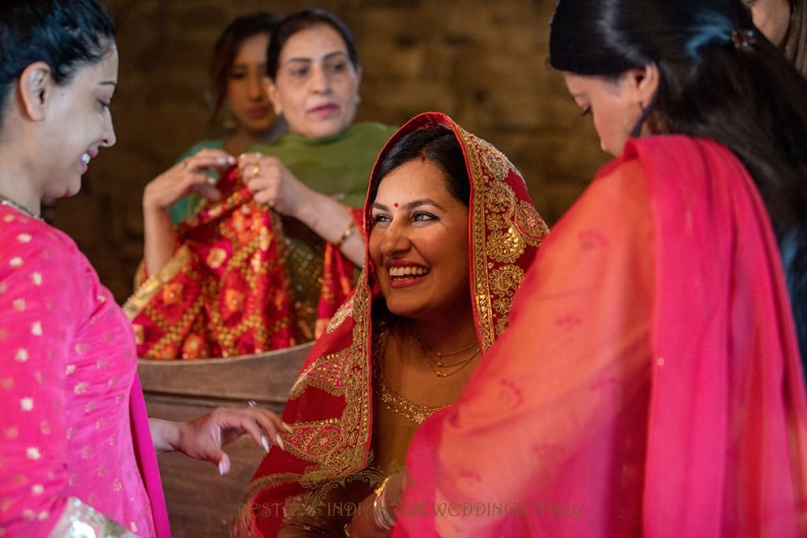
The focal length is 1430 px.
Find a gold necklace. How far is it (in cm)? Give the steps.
Pixel: (446, 365)
Opposite edges: (423, 357), (472, 360)
Size in the image = sqrt((472 - 423)**2 + (360 - 357)**2) = 49 px
Physical size ~ 7.0 cm
Depth = focal length * physical size / size in the image = 1430 * 7.0 / 49 = 204.3 cm
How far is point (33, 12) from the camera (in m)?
1.692
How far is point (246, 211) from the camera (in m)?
2.683
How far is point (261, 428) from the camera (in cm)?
192.8
